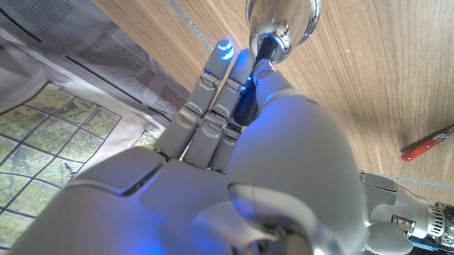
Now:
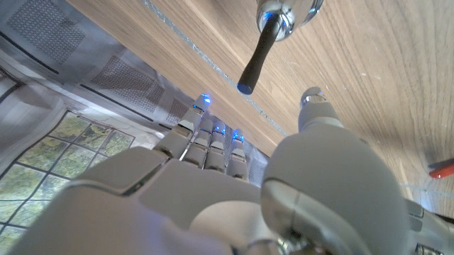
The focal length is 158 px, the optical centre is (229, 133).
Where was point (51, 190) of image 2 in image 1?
[22, 163]
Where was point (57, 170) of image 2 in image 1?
[31, 141]
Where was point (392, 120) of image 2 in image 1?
[371, 101]
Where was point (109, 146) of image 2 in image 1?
[93, 122]
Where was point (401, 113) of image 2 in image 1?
[379, 92]
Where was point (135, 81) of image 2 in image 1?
[126, 61]
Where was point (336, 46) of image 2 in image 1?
[324, 20]
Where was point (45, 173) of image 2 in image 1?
[17, 143]
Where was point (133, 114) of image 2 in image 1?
[120, 94]
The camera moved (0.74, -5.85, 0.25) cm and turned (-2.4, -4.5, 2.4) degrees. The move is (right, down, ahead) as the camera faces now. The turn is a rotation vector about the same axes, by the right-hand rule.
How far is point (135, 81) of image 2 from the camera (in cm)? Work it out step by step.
In image 1: (126, 61)
Lens distortion: small, but non-square pixels can throw off triangulation
Depth by eye ≈ 47.9 cm
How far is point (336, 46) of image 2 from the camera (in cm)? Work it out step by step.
In image 1: (324, 20)
Lens distortion: small, but non-square pixels can throw off triangulation
Depth by eye ≈ 20.1 cm
